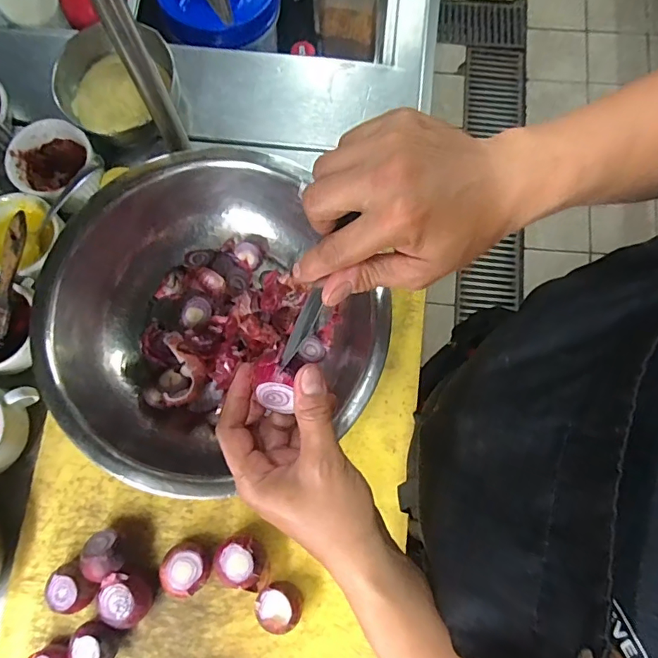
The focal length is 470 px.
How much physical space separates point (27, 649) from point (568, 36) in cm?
221.4

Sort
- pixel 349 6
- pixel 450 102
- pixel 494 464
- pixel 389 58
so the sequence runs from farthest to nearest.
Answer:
pixel 450 102, pixel 349 6, pixel 389 58, pixel 494 464

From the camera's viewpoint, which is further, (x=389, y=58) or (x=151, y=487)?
(x=389, y=58)

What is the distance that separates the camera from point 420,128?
25.8 cm

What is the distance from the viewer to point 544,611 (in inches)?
8.10

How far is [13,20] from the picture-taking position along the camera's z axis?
0.655 meters

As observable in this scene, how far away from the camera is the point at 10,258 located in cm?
48.5

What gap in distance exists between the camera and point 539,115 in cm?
167.9

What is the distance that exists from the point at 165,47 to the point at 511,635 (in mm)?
680

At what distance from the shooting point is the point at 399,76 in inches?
24.44

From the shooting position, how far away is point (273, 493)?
0.284 meters

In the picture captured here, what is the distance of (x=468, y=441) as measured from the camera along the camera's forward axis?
0.297 metres

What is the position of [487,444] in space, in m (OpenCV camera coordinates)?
(0.096, 0.070, 0.283)

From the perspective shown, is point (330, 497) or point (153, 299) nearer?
point (330, 497)

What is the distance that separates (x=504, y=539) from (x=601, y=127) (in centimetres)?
24.5

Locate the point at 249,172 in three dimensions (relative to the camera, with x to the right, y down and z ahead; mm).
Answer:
(-81, -158, 479)

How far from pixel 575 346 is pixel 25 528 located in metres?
0.546

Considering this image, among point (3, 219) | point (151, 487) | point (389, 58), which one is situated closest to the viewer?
point (151, 487)

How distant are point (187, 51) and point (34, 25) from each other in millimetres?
232

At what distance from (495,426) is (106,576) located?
380 millimetres

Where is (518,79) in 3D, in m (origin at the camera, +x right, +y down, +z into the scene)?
(0.667, -0.880, 1.705)

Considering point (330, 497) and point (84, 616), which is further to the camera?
point (84, 616)

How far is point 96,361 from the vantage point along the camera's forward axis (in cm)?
47.1
